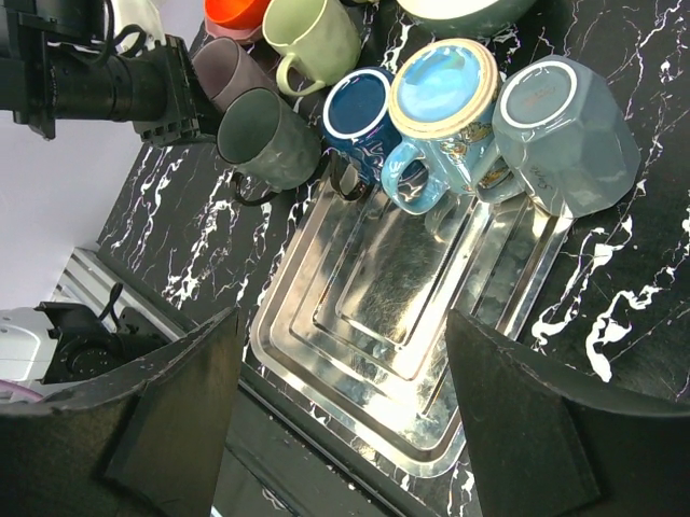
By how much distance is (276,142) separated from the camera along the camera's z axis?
0.428m

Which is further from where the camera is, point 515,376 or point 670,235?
point 670,235

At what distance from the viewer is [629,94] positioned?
352mm

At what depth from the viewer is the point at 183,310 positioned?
0.557 metres

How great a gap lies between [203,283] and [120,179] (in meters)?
0.315

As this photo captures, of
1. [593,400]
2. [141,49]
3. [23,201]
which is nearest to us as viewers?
[593,400]

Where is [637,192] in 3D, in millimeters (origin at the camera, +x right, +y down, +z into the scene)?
(230, -57, 333)

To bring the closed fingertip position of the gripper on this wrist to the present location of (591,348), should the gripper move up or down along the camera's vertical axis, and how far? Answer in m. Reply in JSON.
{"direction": "down", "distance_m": 0.047}

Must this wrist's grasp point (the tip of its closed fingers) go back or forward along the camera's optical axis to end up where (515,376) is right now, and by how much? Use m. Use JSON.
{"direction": "back", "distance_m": 0.062}

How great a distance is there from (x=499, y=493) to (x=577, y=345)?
0.274m

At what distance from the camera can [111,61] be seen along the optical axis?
350 mm

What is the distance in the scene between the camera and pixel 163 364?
0.093m

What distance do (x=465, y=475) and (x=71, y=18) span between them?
475mm

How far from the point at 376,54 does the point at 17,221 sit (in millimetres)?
589

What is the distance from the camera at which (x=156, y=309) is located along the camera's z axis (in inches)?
22.88

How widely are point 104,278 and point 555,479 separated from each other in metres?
0.726

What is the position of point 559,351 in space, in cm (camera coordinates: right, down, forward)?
(16.7, 7.1, 33.5)

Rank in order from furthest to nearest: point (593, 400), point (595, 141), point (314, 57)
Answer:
point (314, 57) > point (595, 141) > point (593, 400)

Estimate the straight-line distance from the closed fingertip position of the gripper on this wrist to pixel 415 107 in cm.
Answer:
22.1

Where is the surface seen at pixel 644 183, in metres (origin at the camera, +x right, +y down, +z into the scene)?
(0.235, -0.063, 0.332)

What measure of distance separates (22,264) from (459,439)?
0.713 m

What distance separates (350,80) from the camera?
392mm

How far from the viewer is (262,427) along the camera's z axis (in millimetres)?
454

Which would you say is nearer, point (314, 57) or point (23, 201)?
point (314, 57)

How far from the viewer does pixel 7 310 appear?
41.8 cm

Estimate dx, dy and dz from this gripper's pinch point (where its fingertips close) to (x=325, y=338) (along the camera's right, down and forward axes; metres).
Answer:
(-0.024, 0.060, 0.292)
